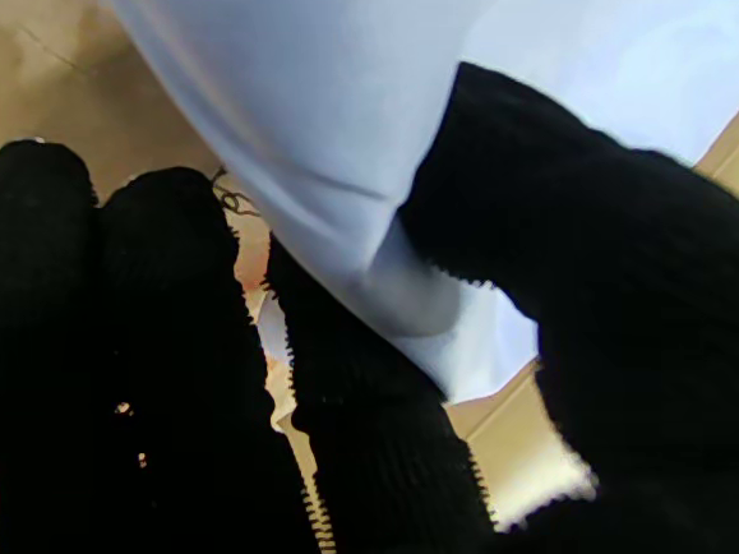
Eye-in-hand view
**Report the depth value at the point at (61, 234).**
3.6 in

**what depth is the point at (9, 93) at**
5.3 in

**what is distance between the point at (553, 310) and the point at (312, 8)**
1.7 in

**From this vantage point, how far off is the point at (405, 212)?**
3.6 in

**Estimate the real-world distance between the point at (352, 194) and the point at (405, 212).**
0.3 in

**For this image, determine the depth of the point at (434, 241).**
3.5 in

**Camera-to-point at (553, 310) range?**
3.0 in

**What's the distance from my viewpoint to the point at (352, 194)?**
3.5 in

